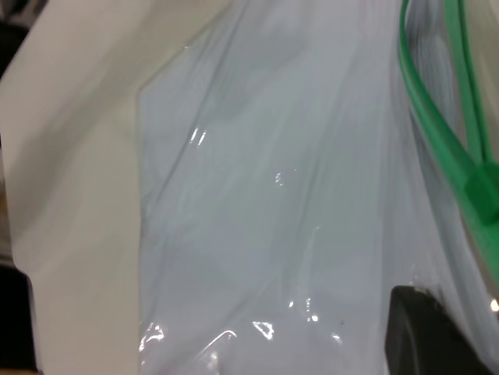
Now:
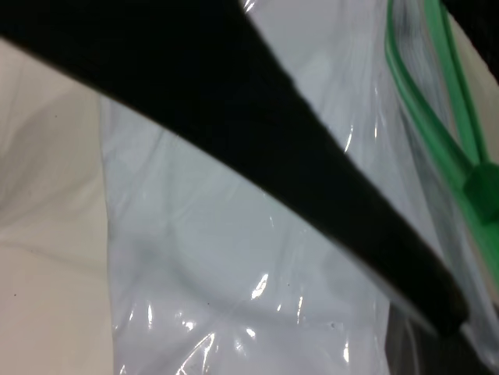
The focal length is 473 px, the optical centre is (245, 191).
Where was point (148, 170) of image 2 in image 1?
[178, 177]
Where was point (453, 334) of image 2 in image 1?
on the gripper
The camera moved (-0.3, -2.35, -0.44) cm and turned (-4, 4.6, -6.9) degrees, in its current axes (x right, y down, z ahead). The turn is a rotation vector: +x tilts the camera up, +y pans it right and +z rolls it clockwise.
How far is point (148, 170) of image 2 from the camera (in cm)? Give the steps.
Match in image 1: (178, 177)
Lens distortion: small
Without the rotation = (178, 177) rotated by (4, -4.6, 6.9) degrees = (143, 133)
Shift in y = 133 − 170 = -37 px
Pixels from centre = 133 − 191 = -58 px
Depth = (focal length × move down − pixels from centre × move ahead) ÷ shift = (473 × (-2.35) − (-58) × (-0.44)) ÷ (-37) = (-1111.55 − 25.52) ÷ (-37) = -1137.07 ÷ (-37) = 30.7 cm
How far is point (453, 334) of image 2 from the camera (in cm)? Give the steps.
Match in image 1: it moves with the camera, so can't triangulate
Depth ≈ 9.8 cm
